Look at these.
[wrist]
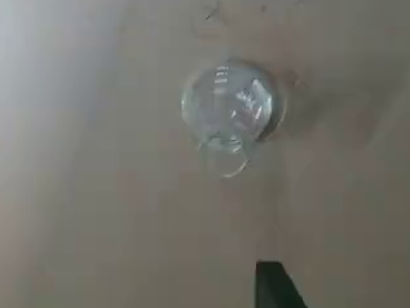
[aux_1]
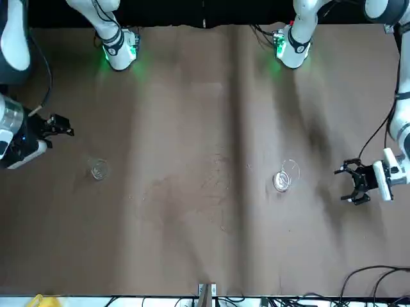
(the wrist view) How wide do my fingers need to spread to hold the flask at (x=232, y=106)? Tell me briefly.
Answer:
Looks like 0.096 m.
